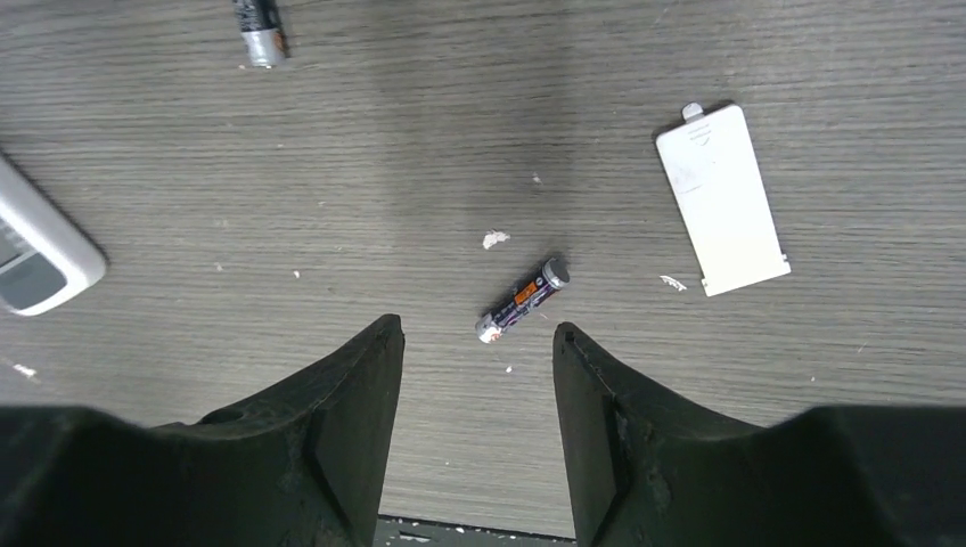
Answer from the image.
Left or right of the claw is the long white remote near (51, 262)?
left
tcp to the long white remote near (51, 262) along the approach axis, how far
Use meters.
0.044 m
